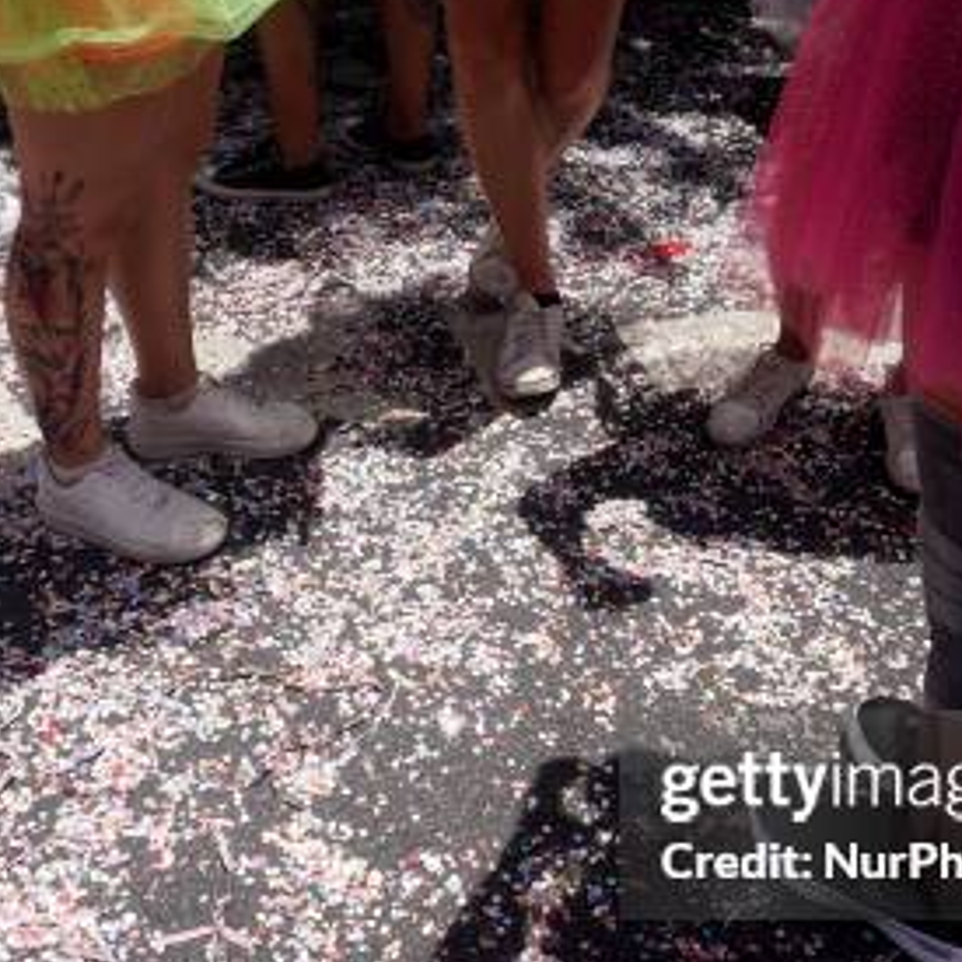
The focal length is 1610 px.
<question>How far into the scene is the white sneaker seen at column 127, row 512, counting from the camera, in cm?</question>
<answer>195.5 centimetres.</answer>
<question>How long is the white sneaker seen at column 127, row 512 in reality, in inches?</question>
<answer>9.7 inches.</answer>
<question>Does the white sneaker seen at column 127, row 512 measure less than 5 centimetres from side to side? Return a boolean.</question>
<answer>False</answer>
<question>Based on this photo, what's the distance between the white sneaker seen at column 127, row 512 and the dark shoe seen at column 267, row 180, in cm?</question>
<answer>111.7 centimetres.</answer>
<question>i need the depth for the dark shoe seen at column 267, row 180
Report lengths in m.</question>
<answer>2.874 metres.</answer>
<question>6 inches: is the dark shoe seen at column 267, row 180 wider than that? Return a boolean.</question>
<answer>False</answer>
